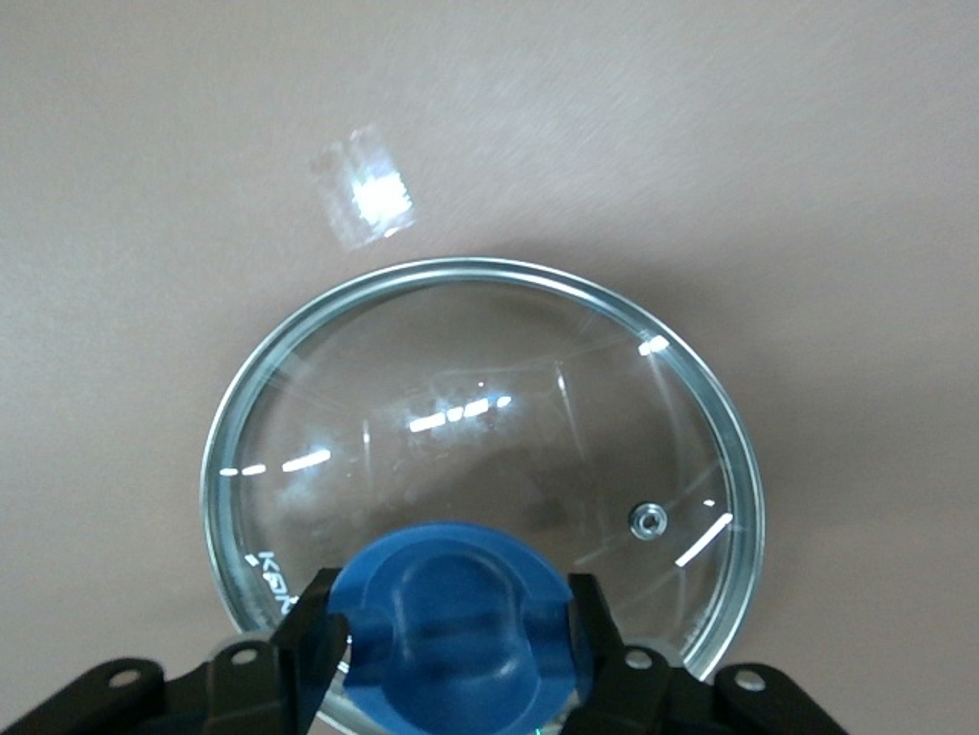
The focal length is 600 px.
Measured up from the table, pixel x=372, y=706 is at 6.2 centimeters.
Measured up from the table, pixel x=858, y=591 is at 0.0 centimeters.
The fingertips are 3.2 centimeters off the table.
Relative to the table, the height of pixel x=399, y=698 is 6.0 centimeters.
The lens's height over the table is 17.6 centimeters.
